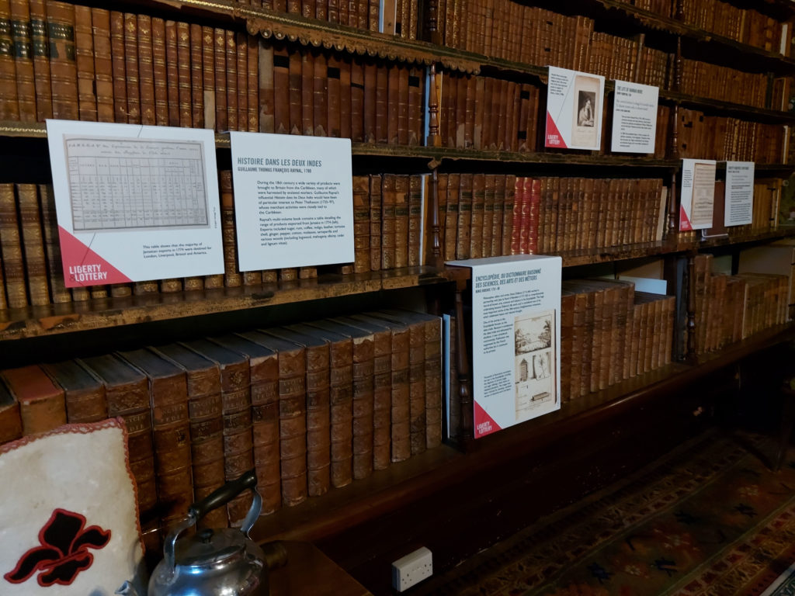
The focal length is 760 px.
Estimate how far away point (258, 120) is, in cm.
169.9
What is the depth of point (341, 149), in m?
1.79
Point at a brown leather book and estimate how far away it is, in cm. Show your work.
Location: (202, 424)
Edges: (191, 350), (220, 526)
Apparent size = √((220 - 191)² + (526 - 350)²) = 178 px
True size ≈ 38.0 cm
Distance from the camera = focal length · true size / apparent size = 760 · 38.0 / 178 = 162.2 cm
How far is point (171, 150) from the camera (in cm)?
154.8
